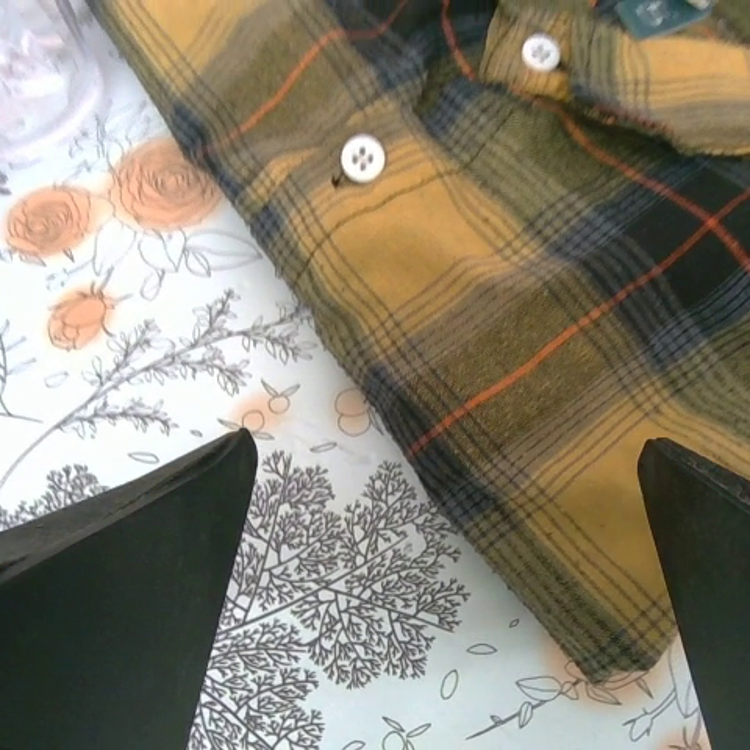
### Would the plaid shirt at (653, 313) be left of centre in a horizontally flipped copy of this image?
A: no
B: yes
B

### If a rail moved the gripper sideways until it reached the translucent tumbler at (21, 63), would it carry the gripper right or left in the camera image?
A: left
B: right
A

